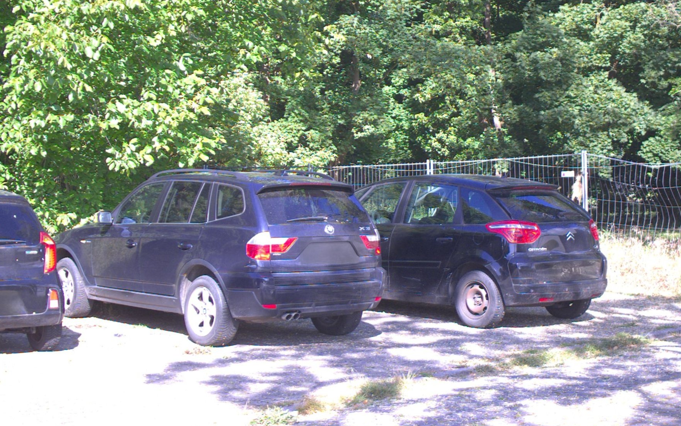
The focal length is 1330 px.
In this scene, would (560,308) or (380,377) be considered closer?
(380,377)

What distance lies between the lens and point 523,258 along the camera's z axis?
14107 millimetres

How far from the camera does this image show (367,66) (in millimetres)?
39690

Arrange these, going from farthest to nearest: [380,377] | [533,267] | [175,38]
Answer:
[175,38] > [533,267] > [380,377]

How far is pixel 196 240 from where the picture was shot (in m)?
12.7

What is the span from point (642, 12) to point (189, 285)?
27.9 metres

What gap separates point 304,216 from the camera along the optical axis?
12605mm

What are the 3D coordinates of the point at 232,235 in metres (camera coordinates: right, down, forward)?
(-1.02, 0.21, 12.52)

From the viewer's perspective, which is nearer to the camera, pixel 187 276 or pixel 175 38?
pixel 187 276

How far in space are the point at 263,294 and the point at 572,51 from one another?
26790 mm

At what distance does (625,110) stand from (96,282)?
80.5 ft

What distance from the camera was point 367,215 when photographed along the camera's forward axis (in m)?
12.9

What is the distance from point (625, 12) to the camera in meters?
38.7

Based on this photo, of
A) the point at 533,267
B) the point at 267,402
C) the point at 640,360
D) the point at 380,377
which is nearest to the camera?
the point at 267,402

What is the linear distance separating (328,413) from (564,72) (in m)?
29.0

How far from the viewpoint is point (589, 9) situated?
39112mm

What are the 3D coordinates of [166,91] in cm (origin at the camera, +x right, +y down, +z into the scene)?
(-267, -185, 2032)

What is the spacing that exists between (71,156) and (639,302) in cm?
888

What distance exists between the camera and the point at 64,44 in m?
17.8

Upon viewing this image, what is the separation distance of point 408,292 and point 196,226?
3.01 metres

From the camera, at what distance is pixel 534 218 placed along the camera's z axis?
1425 centimetres

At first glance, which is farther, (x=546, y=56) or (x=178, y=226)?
(x=546, y=56)

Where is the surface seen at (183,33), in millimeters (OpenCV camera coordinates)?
(-2279, -2594, 19300)
